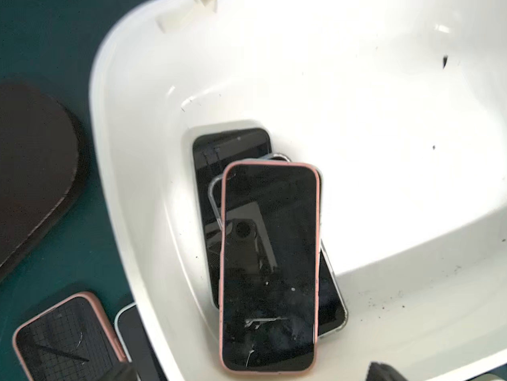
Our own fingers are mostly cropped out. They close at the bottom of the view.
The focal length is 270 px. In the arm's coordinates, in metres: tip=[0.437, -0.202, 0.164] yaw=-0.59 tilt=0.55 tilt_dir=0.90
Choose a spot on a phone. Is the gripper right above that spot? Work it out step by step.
Phone: at (269, 297)
Spot straight below the gripper: (246, 312)
Offset right in the picture ≈ 0.018 m
Offset up in the picture ≈ 0.009 m
Picture right, in the arm's axes = (cos(yaw), sin(yaw)) = (cos(-0.59), sin(-0.59)) = (0.831, -0.556)
Picture up, in the arm's axes = (-sin(yaw), cos(yaw)) = (0.556, 0.831)
Move = offset right × picture right + offset up × picture up = 0.018 × (0.831, -0.556) + 0.009 × (0.556, 0.831) = (0.020, -0.003) m
New position = tip + move = (0.437, -0.202) + (0.020, -0.003) = (0.457, -0.205) m
Length of the move = √(0.020² + (-0.003)²) = 0.02022 m
Lined up (within 0.02 m)? 0.02022 ≥ 0.02, so no
